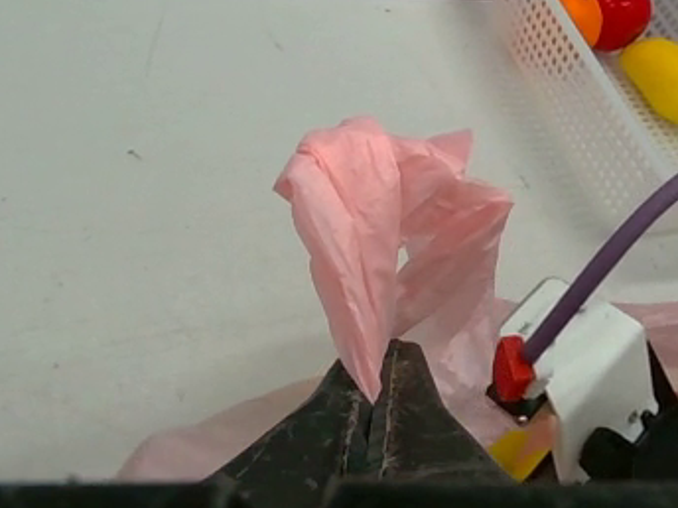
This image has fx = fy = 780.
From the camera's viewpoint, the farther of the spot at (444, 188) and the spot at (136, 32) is the spot at (136, 32).
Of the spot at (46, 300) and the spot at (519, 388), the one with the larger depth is the spot at (46, 300).
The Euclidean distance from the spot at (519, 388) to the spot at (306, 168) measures 0.173 m.
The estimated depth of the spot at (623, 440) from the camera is 0.284 m.
